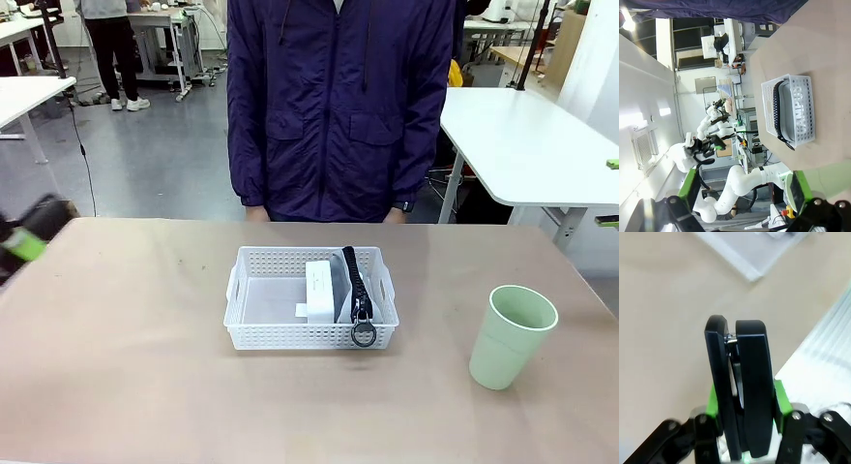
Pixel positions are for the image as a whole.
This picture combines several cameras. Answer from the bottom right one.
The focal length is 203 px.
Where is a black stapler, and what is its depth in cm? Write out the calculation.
Location: (749, 363)
Endpoints: (715, 389), (772, 380)
Span in the image = sqrt((772 - 715)^2 + (389 - 380)^2) = 58 px
Real span ≈ 3.7 cm
Depth = focal length * real span / span in the image = 203 * 3.7 / 58 = 13.0 cm
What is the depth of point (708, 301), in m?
0.432
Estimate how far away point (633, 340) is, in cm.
40.0
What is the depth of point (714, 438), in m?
0.093
